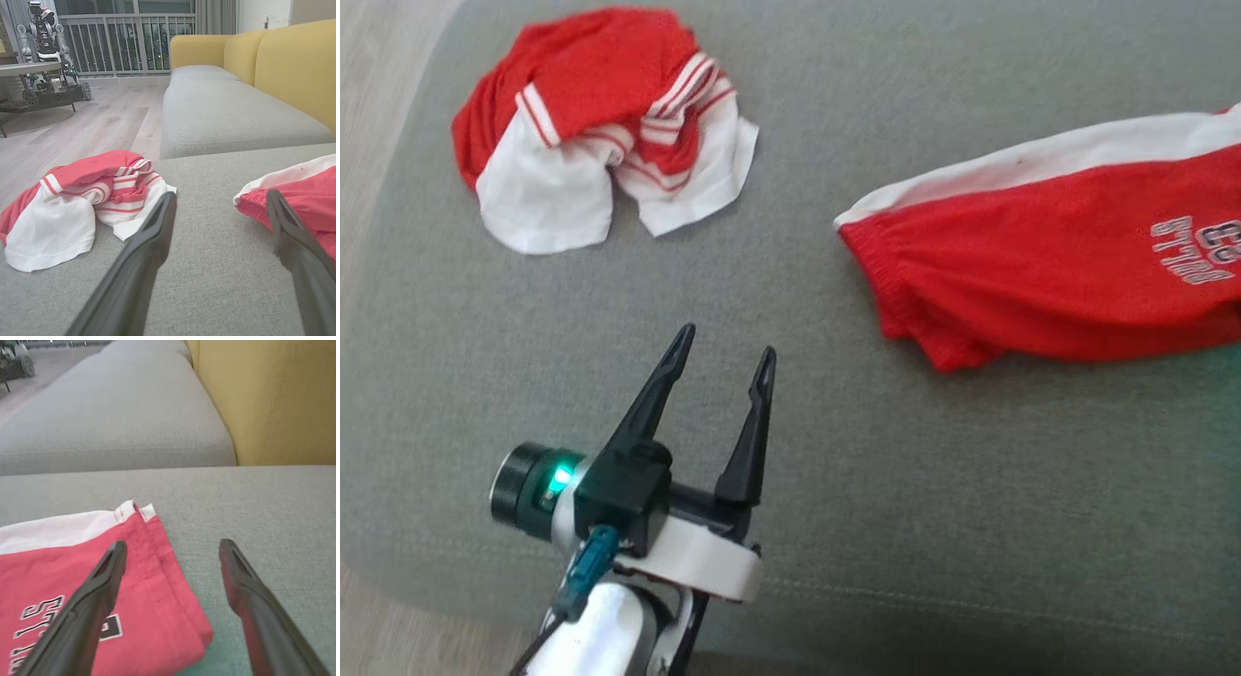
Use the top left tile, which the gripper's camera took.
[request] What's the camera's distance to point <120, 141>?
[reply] 159.0 centimetres
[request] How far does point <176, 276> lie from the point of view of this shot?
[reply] 23.4 centimetres
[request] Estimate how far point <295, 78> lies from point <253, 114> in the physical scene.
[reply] 39.1 centimetres
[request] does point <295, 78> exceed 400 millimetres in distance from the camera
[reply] Yes
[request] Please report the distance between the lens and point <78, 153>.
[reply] 150.1 centimetres
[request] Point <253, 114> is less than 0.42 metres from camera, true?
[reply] No
